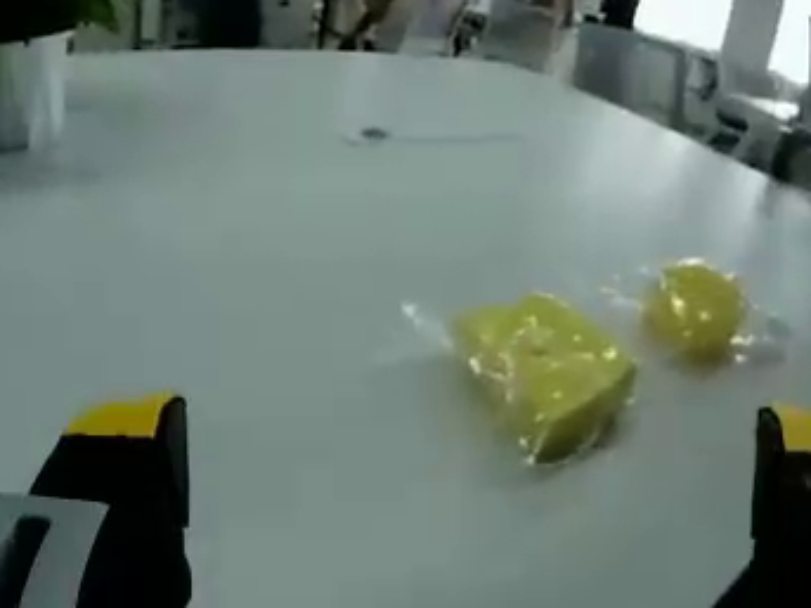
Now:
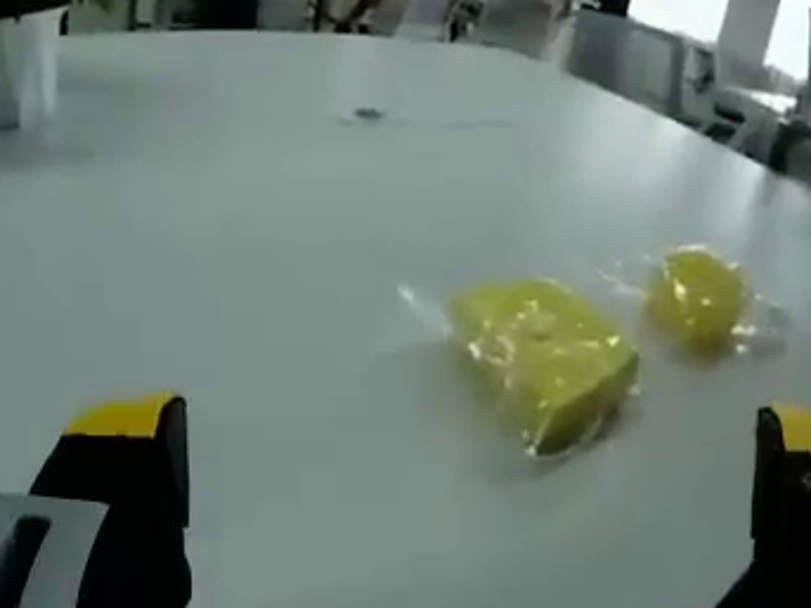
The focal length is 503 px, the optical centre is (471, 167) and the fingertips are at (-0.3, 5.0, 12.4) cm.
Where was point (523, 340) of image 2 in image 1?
[522, 355]
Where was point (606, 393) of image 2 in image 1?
[603, 405]
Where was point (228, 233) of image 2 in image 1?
[235, 251]
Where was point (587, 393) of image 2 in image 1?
[583, 406]
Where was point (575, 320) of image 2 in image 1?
[572, 333]
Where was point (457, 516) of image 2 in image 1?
[458, 522]
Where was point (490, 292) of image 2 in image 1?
[492, 311]
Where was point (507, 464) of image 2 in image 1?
[505, 473]
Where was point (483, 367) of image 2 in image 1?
[484, 382]
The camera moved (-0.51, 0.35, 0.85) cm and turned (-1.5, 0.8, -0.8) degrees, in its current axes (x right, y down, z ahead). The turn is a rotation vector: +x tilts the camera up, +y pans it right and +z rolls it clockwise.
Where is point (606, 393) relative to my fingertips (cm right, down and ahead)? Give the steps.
In image 1: (603, 405)
Lens distortion: noticeable, but triangulation still works here
With the camera's turn undone = (603, 405) rotated by (1.5, -0.8, 0.8) degrees = (591, 390)
Shift in x = 591 - 606 = -15 px
Pixels from centre = 591 - 471 = 120 px
Depth = (focal length * move right - pixels from centre * move ahead) / shift = (503 * (-0.51) - 120 * 0.85) / (-15) = (-256.53 - 102) / (-15) = -358.53 / (-15) = 23.9 cm
Right of the camera: about 7.1 cm
Down from the camera: about 11.9 cm
Offset = (right, down, depth) - fingertips = (7.1, 11.9, 23.9) - (-0.3, 5.0, 12.4) = (7.4, 6.9, 11.5) cm
Is that point where the fingertips would close? no
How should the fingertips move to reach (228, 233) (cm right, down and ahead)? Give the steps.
In image 1: (235, 251)
Lens distortion: too large to triangulate
Depth: about 32.7 cm
Right of the camera: about -17.4 cm
Down from the camera: about 4.7 cm
Offset = (right, down, depth) - fingertips = (-17.4, 4.7, 32.7) - (-0.3, 5.0, 12.4) = (-17.1, -0.3, 20.3) cm
Is that point where the fingertips would close? no
